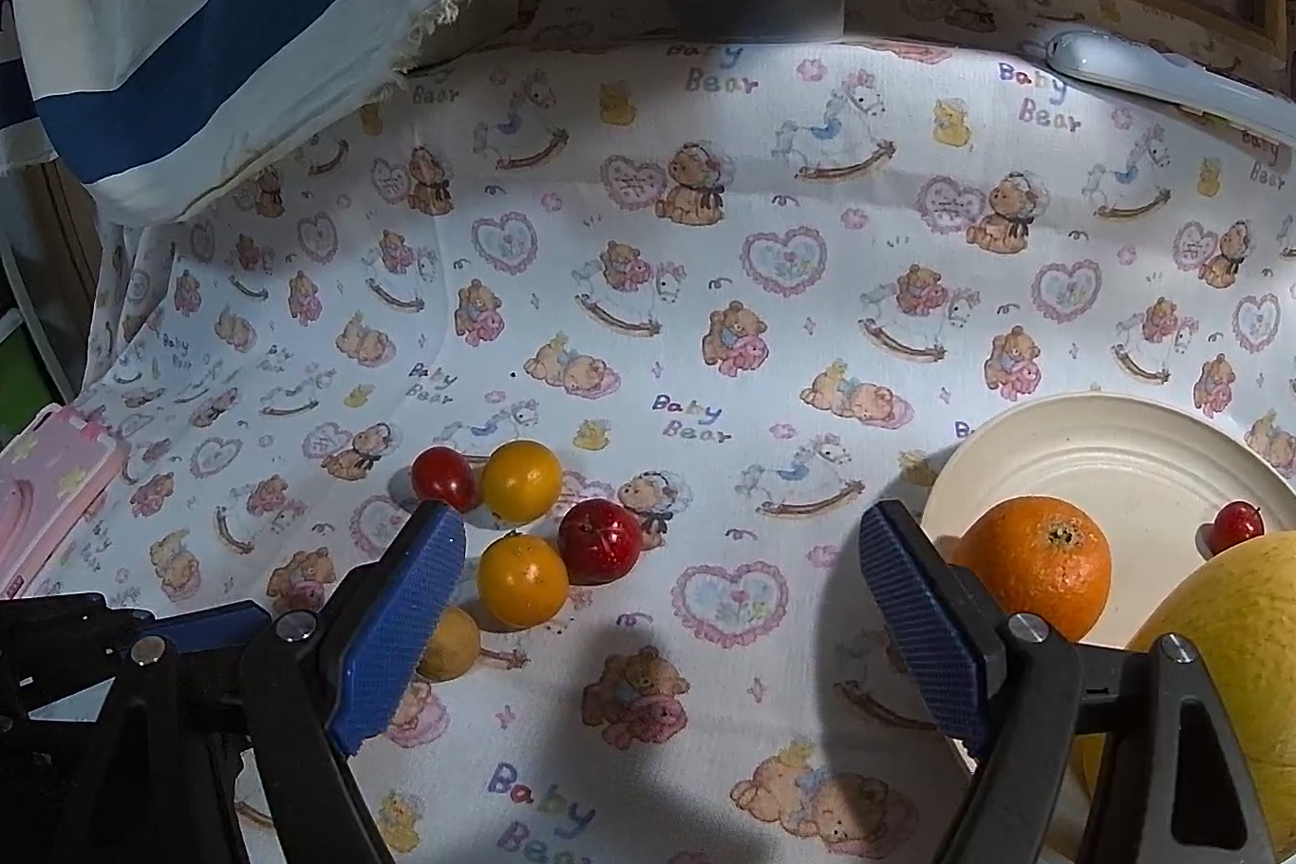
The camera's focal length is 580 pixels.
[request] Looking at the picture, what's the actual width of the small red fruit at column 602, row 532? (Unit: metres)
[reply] Approximately 0.026 m.
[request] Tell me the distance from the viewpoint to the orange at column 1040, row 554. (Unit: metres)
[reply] Approximately 0.121 m.
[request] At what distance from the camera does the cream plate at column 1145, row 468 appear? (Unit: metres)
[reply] 0.175 m from the camera.
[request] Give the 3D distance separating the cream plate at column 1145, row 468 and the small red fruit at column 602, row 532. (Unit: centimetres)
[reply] My estimate is 21.8 cm.
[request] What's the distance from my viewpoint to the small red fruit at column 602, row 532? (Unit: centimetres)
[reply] It's roughly 17.3 cm from the lens.
